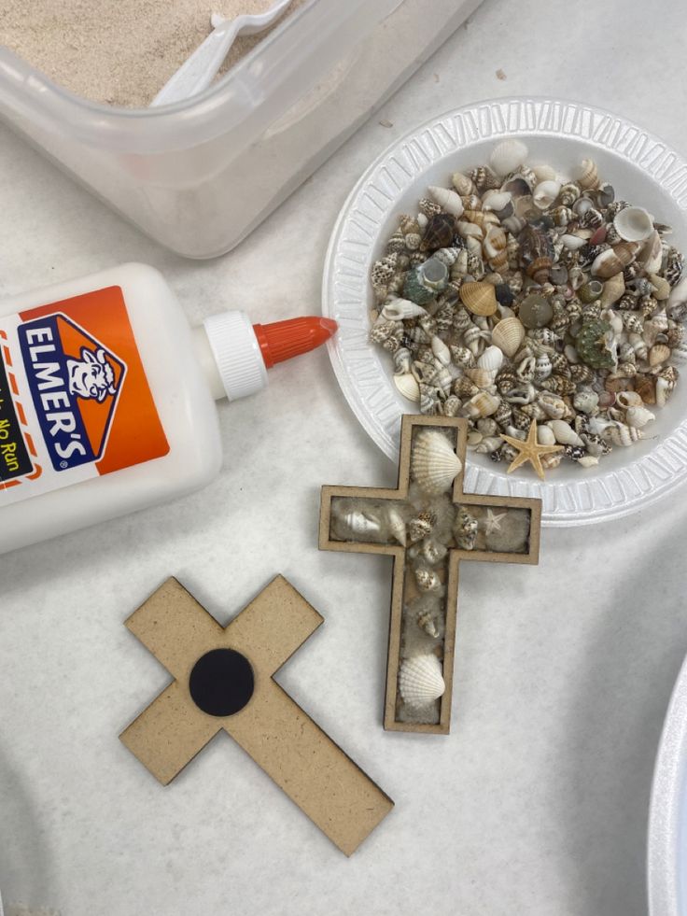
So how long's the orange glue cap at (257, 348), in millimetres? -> 39mm end to end.
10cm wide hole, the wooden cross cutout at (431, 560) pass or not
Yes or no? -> Yes.
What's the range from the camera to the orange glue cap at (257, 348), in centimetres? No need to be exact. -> It's 32cm away.
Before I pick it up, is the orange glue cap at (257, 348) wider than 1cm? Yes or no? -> Yes.
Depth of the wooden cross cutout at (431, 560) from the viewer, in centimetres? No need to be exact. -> It's 33cm away.
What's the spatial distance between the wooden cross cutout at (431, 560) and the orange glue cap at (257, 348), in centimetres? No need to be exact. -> It comes to 8cm.
